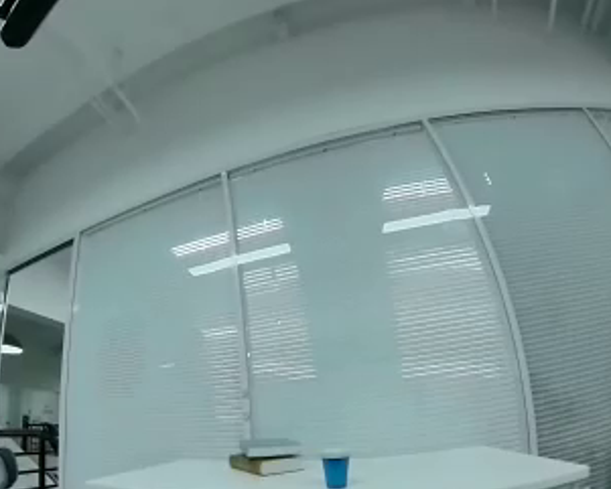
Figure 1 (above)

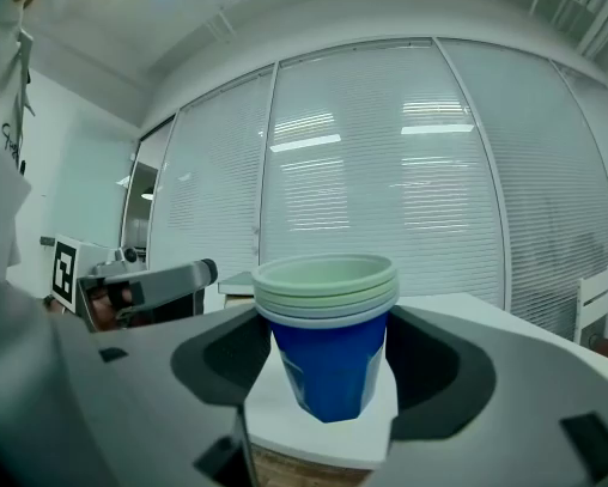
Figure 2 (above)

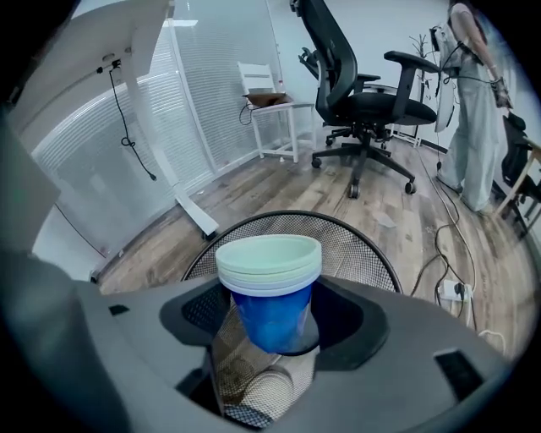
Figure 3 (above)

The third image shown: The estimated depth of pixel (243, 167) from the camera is 3.5 ft.
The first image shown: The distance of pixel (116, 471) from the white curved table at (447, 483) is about 4.5 ft.
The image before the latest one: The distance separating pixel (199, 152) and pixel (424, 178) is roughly 4.5 ft.
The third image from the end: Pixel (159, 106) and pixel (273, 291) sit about 5.9 ft from each other.
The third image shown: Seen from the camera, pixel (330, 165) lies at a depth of 2.7 ft.
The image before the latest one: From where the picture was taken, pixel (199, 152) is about 3.6 ft away.
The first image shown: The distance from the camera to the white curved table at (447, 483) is 1.8 ft.
